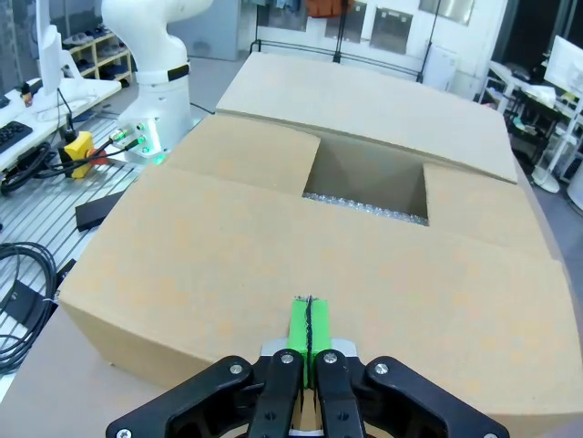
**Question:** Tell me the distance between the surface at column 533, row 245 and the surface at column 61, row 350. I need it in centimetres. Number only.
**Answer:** 43.6

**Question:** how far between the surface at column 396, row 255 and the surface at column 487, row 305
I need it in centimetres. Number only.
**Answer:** 6.6

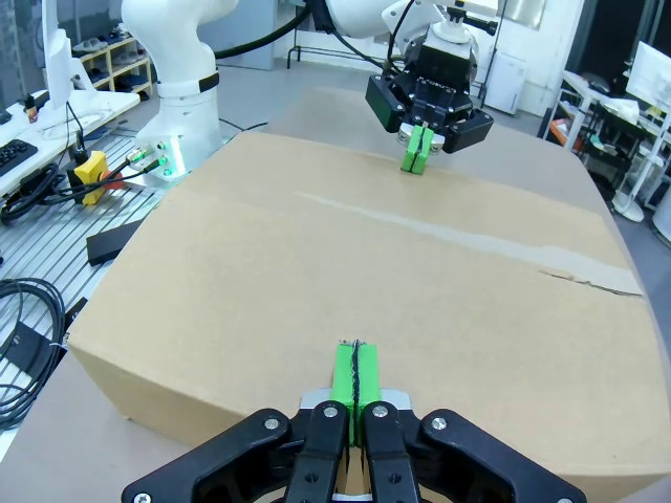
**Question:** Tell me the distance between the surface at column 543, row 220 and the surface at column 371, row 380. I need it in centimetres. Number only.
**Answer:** 23.8

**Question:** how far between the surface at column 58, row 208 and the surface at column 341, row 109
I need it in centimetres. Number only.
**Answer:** 59.2

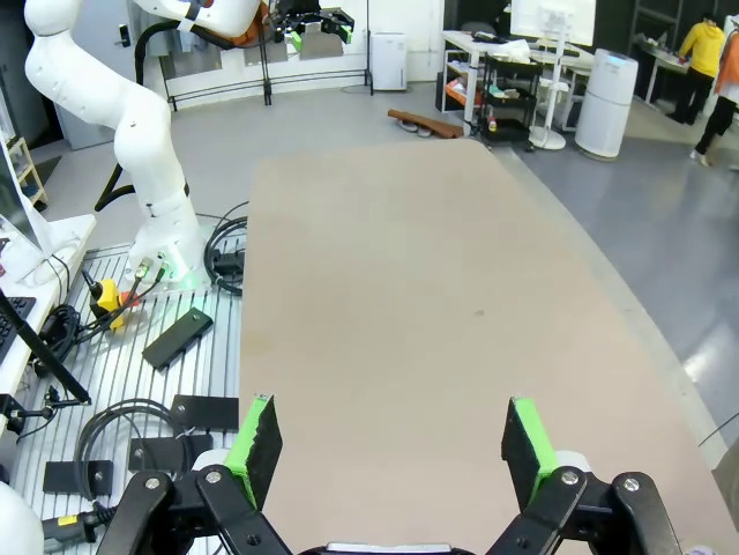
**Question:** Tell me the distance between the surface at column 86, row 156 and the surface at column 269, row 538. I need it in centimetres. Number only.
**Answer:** 432.8

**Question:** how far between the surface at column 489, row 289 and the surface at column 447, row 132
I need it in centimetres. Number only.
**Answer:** 275.5

